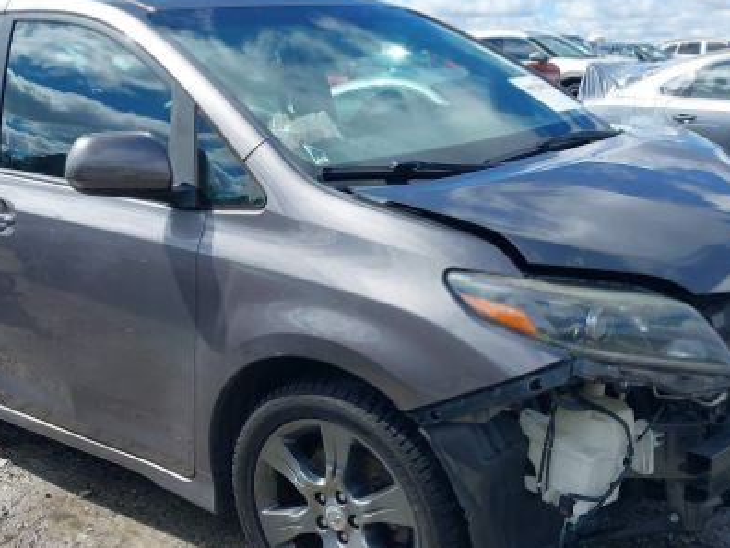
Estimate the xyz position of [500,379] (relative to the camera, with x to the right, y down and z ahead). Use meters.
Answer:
(0.32, 0.25, 2.46)

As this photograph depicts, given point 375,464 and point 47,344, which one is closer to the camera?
point 375,464

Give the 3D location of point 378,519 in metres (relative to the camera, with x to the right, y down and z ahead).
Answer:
(0.04, 0.67, 2.75)

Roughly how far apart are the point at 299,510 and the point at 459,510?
0.54 m

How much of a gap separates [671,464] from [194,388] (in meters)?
1.37

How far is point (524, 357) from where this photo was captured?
246cm

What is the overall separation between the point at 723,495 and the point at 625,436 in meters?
0.45

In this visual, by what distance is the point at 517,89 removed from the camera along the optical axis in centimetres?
388

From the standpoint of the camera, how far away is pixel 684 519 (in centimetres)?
272

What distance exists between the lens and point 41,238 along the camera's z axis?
132 inches

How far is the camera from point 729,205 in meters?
2.96

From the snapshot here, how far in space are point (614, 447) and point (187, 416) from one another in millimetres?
1296

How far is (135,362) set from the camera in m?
3.20

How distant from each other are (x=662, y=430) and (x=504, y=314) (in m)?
0.52

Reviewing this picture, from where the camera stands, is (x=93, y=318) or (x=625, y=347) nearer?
(x=625, y=347)

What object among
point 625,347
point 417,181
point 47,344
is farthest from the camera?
point 47,344

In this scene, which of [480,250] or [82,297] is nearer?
[480,250]

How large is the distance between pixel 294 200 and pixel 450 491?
90 cm

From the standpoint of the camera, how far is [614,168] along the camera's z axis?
3.13 m

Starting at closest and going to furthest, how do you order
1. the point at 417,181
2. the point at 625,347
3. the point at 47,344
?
the point at 625,347 < the point at 417,181 < the point at 47,344

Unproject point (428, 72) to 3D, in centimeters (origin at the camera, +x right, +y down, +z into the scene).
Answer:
(22, -72, 368)

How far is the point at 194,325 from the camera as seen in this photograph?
3.00 metres

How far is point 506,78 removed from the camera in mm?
3939
